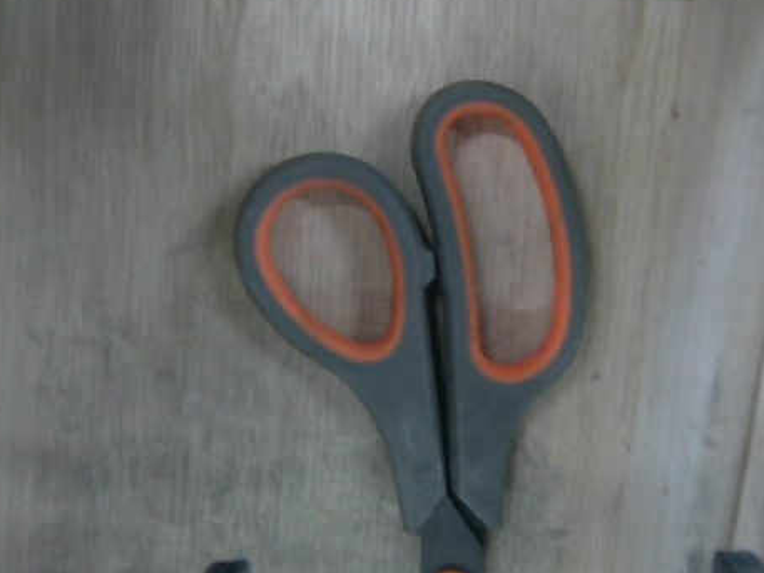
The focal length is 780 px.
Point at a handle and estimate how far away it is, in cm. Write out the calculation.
Location: (488, 391)
Edge pixels: (444, 308), (585, 292)
Apparent span = √((585 - 444)² + (308 - 292)²) = 142 px
Actual span ≈ 3.4 cm
Depth = focal length · actual span / apparent span = 780 · 3.4 / 142 = 18.7 cm
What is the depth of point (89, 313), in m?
0.176
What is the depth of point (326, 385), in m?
0.184
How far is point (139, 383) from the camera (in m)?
0.180
